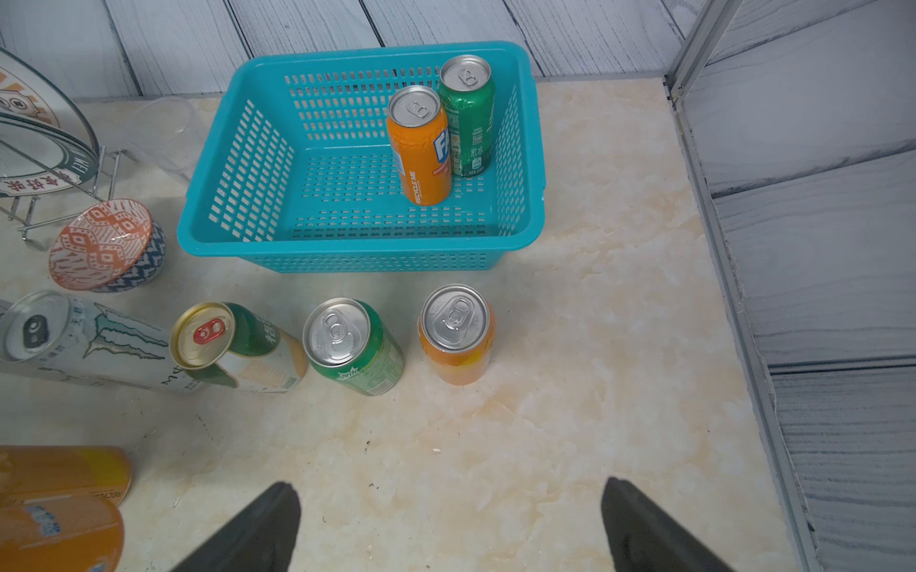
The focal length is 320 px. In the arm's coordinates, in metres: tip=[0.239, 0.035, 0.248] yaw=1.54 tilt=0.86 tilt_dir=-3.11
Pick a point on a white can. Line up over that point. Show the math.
White can: at (71, 340)
Where the gripper would land: (471, 461)
Offset right in the image ≈ -0.286 m
Offset up in the image ≈ 0.075 m
Image right, in the arm's axes = (cos(yaw), sin(yaw)) = (cos(1.54), sin(1.54)) = (0.031, 1.000)
Image up, in the arm's axes = (-sin(yaw), cos(yaw)) = (-1.000, 0.031)
Move = offset right × image right + offset up × image up = -0.286 × (0.031, 1.000) + 0.075 × (-1.000, 0.031) = (-0.084, -0.284) m
New position = tip + move = (0.239, 0.035) + (-0.084, -0.284) = (0.155, -0.249) m
Distance to move = √((-0.084)² + (-0.284)²) = 0.296 m
Lined up before moving (within 0.02 m)? 0.296 ≥ 0.02, so no
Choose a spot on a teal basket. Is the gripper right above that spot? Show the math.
Teal basket: at (297, 201)
Where the gripper would land: (471, 461)
Offset right in the image ≈ -0.231 m
Offset up in the image ≈ 0.297 m
Image right, in the arm's axes = (cos(yaw), sin(yaw)) = (cos(1.54), sin(1.54)) = (0.031, 1.000)
Image up, in the arm's axes = (-sin(yaw), cos(yaw)) = (-1.000, 0.031)
Move = offset right × image right + offset up × image up = -0.231 × (0.031, 1.000) + 0.297 × (-1.000, 0.031) = (-0.304, -0.222) m
New position = tip + move = (0.239, 0.035) + (-0.304, -0.222) = (-0.065, -0.187) m
Distance to move = √((-0.304)² + (-0.222)²) = 0.376 m
Lined up (within 0.02 m)? 0.376 ≥ 0.02, so no
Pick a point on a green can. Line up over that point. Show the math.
Green can: at (465, 82)
Where the gripper would land: (471, 461)
Offset right in the image ≈ 0.002 m
Offset up in the image ≈ 0.337 m
Image right, in the arm's axes = (cos(yaw), sin(yaw)) = (cos(1.54), sin(1.54)) = (0.031, 1.000)
Image up, in the arm's axes = (-sin(yaw), cos(yaw)) = (-1.000, 0.031)
Move = offset right × image right + offset up × image up = 0.002 × (0.031, 1.000) + 0.337 × (-1.000, 0.031) = (-0.337, 0.012) m
New position = tip + move = (0.239, 0.035) + (-0.337, 0.012) = (-0.098, 0.047) m
Distance to move = √((-0.337)² + 0.012²) = 0.337 m
Lined up before moving (within 0.02 m)? 0.337 ≥ 0.02, so no
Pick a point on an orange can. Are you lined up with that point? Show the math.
Orange can: at (418, 124)
Where the gripper would land: (471, 461)
Offset right in the image ≈ -0.046 m
Offset up in the image ≈ 0.284 m
Image right, in the arm's axes = (cos(yaw), sin(yaw)) = (cos(1.54), sin(1.54)) = (0.031, 1.000)
Image up, in the arm's axes = (-sin(yaw), cos(yaw)) = (-1.000, 0.031)
Move = offset right × image right + offset up × image up = -0.046 × (0.031, 1.000) + 0.284 × (-1.000, 0.031) = (-0.285, -0.037) m
New position = tip + move = (0.239, 0.035) + (-0.285, -0.037) = (-0.046, -0.002) m
Distance to move = √((-0.285)² + (-0.037)²) = 0.287 m
Lined up (within 0.02 m)? 0.287 ≥ 0.02, so no
